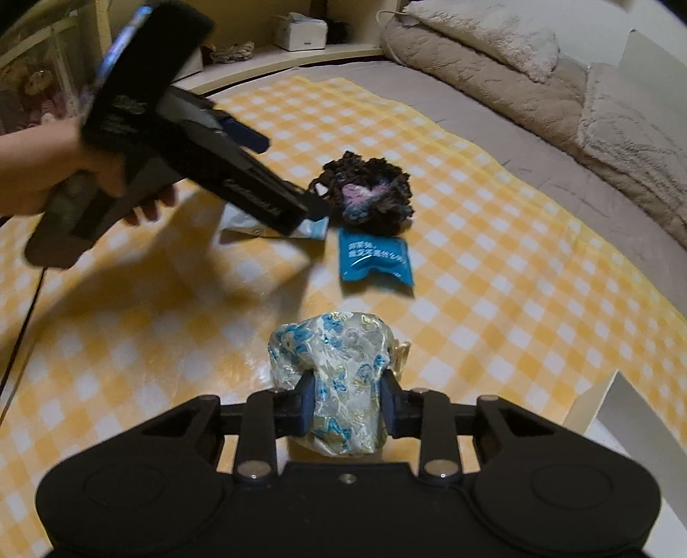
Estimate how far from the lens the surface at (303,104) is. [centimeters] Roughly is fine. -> 42 centimetres
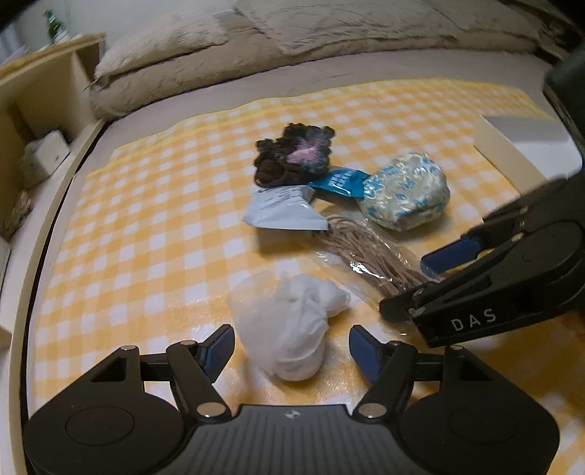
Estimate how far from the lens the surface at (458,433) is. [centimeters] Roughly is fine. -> 4 centimetres
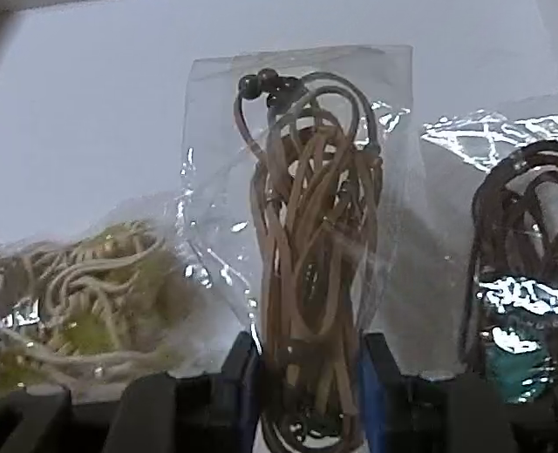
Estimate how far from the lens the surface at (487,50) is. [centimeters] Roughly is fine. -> 28 centimetres
